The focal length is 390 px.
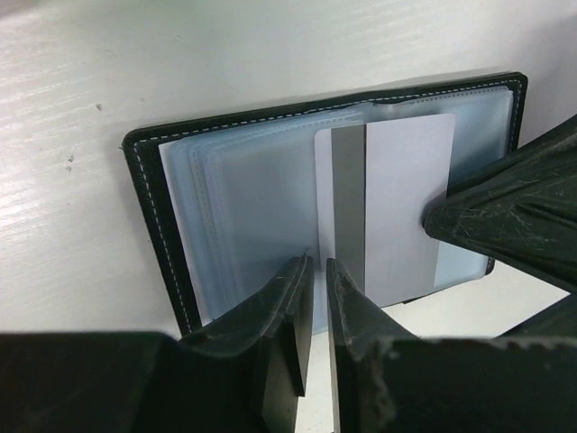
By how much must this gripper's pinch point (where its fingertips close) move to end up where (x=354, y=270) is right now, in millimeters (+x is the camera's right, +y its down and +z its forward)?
(16, 4, 9)

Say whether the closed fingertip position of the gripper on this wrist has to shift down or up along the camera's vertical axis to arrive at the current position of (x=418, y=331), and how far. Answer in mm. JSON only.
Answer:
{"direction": "down", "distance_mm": 47}

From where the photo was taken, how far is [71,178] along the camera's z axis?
0.121 m

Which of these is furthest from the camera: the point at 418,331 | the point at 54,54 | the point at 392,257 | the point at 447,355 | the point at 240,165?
the point at 418,331

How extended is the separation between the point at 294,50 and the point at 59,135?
0.073 metres

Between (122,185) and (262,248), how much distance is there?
0.166 feet

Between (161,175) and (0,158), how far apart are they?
0.040 metres

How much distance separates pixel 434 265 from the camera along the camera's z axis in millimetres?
169

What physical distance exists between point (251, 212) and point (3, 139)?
0.231 ft

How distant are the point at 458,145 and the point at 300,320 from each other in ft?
0.311

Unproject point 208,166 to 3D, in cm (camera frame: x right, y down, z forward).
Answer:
(-2.5, -1.6, 12.7)

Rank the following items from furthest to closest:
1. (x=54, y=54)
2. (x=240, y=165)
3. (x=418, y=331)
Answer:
(x=418, y=331) > (x=240, y=165) > (x=54, y=54)

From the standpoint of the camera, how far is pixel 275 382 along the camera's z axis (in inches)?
2.88

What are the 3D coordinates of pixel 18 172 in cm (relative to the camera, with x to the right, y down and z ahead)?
(-7.4, -1.2, 11.6)

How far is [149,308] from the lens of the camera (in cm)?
14.9

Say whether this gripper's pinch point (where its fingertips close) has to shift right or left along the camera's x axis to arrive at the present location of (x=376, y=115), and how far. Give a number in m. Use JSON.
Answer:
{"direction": "right", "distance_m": 0.020}

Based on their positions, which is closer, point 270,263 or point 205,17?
point 205,17

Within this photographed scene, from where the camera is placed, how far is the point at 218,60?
12.0cm

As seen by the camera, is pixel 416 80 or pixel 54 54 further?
pixel 416 80

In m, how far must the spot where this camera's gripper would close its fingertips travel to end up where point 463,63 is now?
0.099

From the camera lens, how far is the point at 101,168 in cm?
12.3

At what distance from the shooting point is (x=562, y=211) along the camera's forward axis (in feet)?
0.420

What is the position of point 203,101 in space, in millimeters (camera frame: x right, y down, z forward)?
(-26, -35, 124)

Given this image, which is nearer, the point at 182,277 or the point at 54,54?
the point at 54,54

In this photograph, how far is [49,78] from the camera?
0.358ft

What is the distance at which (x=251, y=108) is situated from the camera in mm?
130

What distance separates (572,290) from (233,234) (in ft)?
0.406
